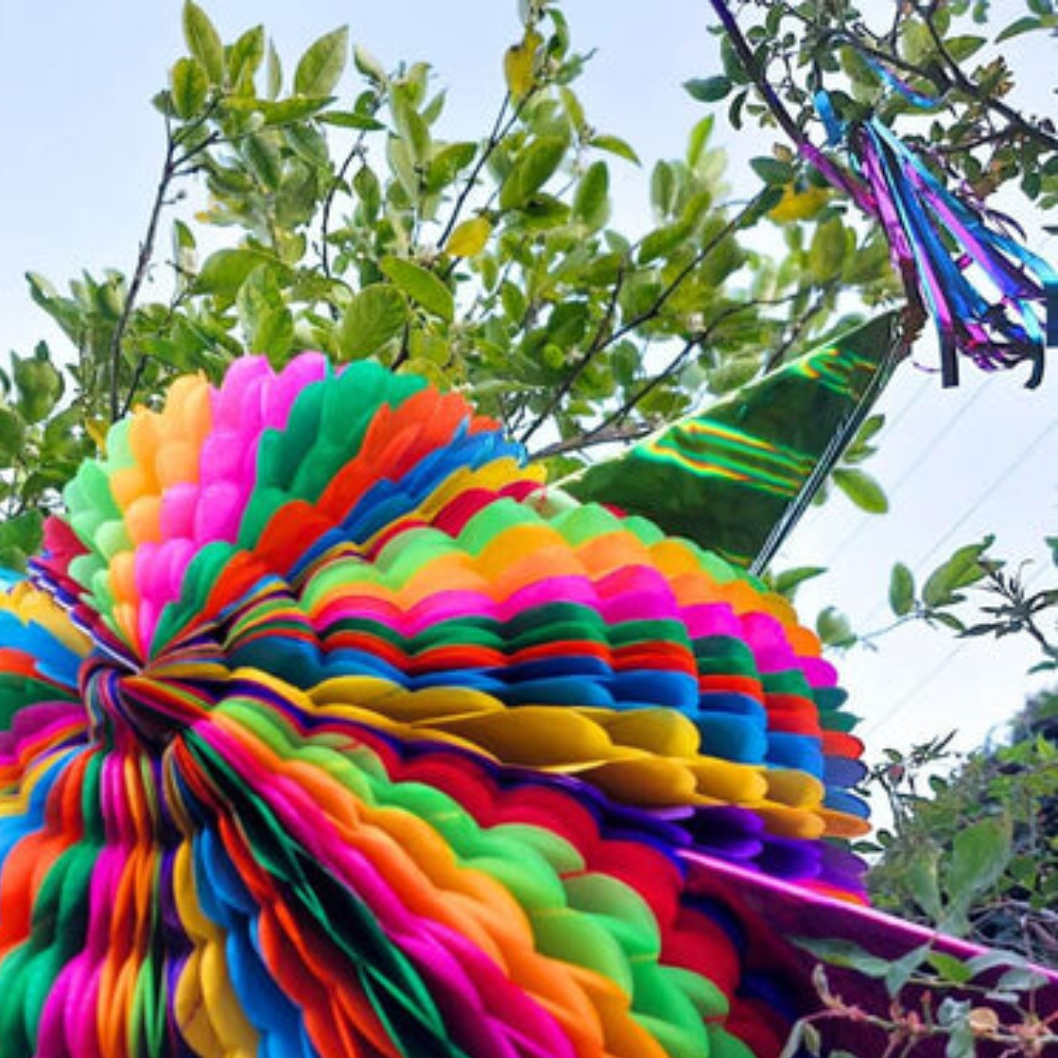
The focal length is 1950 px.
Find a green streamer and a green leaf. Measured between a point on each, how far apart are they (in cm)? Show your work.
Green streamer: pixel (753, 449), depth ≈ 126.6 cm
Green leaf: pixel (977, 860), depth ≈ 104.8 cm
Difference in the image plane ≈ 25.7 cm
Depth difference = 126.6 - 104.8 = 21.8 cm
Total distance = √(difference in the image plane² + depth difference²) = √(25.7² + 21.8²) = 33.7 cm
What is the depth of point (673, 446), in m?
1.271
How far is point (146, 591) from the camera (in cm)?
109.1
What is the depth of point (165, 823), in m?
1.032
